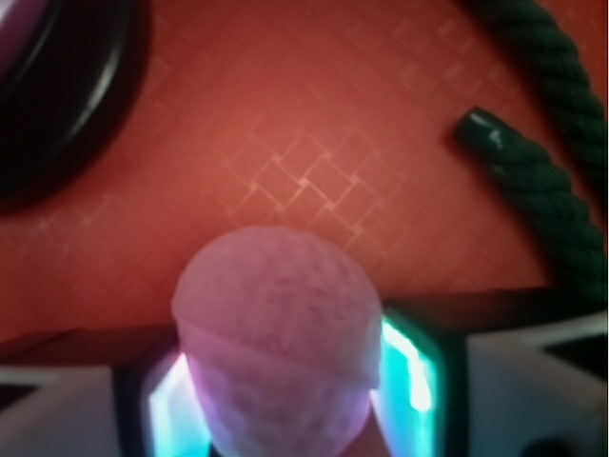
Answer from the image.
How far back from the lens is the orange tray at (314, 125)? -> It's roughly 7 cm from the lens.
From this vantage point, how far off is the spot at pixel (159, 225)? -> 7 cm.
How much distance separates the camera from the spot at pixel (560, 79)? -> Its depth is about 6 cm.
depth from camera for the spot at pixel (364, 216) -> It's about 7 cm away.
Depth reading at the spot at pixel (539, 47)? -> Around 6 cm.
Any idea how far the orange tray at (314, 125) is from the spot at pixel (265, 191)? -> Approximately 2 cm.
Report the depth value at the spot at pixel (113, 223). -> Around 7 cm.
